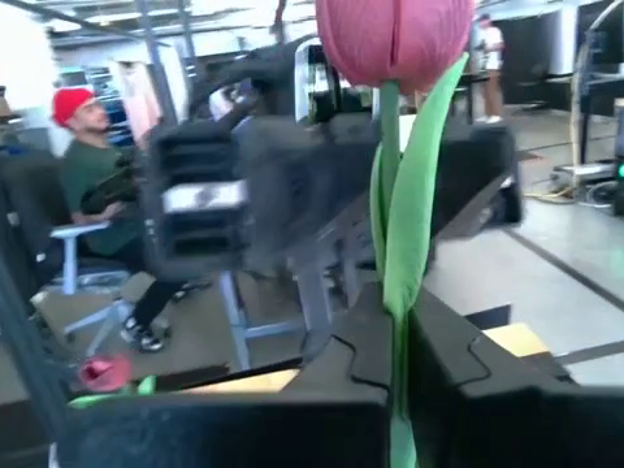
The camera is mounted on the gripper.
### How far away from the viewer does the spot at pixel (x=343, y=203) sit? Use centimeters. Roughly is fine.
17 cm

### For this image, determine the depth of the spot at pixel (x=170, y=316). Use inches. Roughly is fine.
111 in

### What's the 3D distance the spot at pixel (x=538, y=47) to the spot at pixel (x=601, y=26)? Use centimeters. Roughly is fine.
168 cm

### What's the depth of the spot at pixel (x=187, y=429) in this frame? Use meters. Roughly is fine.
0.04 m

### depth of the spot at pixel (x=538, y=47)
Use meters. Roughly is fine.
4.82 m

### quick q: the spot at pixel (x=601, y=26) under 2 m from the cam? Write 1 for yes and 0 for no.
0

